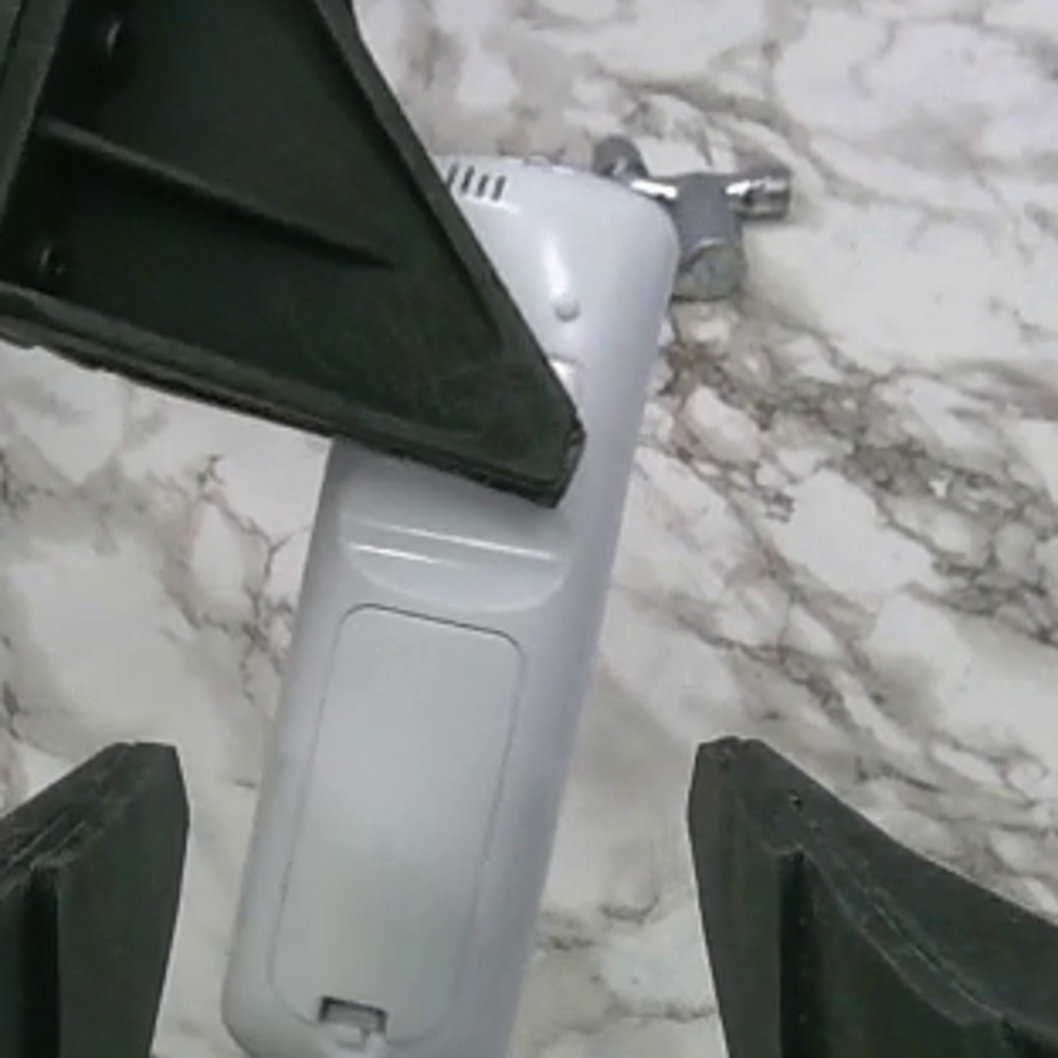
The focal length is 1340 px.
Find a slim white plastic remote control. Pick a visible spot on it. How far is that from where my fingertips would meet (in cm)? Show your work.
Where the fingertips would meet: at (436, 773), depth ≈ 14.9 cm
Slim white plastic remote control: at (449, 625), depth ≈ 18.9 cm
Ahead = object depth - fingertip depth = 18.9 - 14.9 = 4.0 cm
Right of the fingertips ≈ 0.0 cm
Down from the fingertips ≈ -1.6 cm
Distance = sqrt(ahead^2 + right^2 + down^2) = sqrt(4.0^2 + 0.0^2 + (-1.6)^2) = 4.3 cm
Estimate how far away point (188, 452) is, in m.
0.533
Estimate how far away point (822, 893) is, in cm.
9.5
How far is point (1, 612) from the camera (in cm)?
50.3
